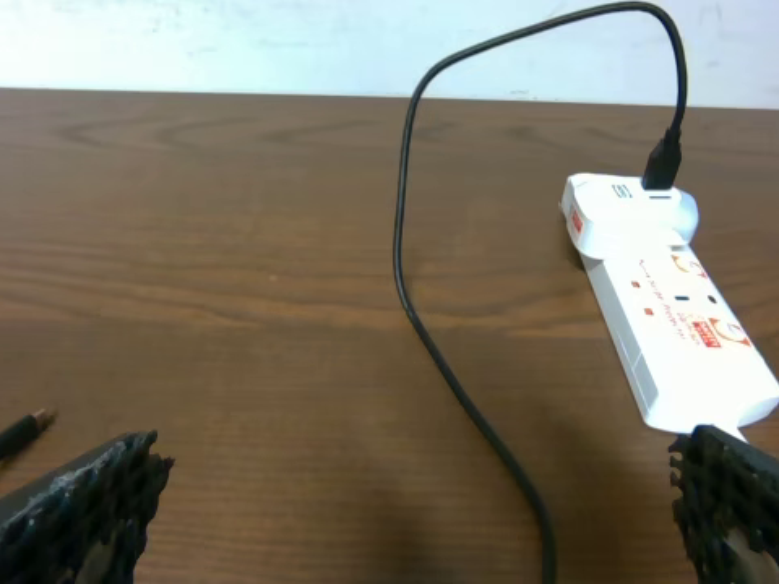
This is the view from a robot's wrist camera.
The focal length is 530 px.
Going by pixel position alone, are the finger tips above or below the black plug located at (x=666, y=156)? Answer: below
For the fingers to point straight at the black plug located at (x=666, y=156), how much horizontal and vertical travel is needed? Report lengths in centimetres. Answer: right by 14.6 centimetres and up by 1.6 centimetres
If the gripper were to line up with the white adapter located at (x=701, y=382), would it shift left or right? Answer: right
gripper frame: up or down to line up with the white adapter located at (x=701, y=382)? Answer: down
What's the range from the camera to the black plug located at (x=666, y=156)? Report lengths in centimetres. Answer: 29.8 centimetres
